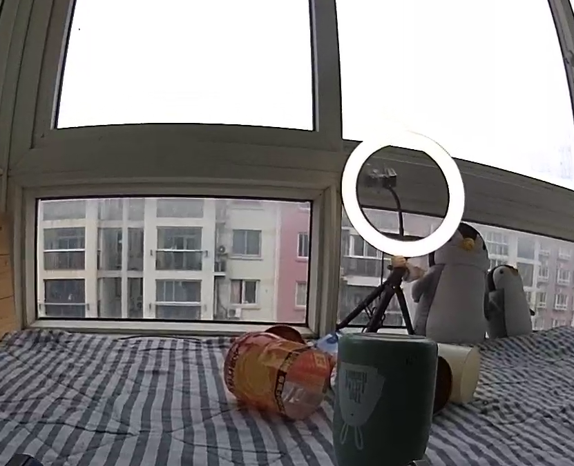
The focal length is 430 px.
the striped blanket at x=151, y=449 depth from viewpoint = 12.4 inches
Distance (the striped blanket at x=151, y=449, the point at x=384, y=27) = 42.8 inches
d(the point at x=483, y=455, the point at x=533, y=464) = 2.2 inches
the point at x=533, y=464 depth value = 12.4 inches
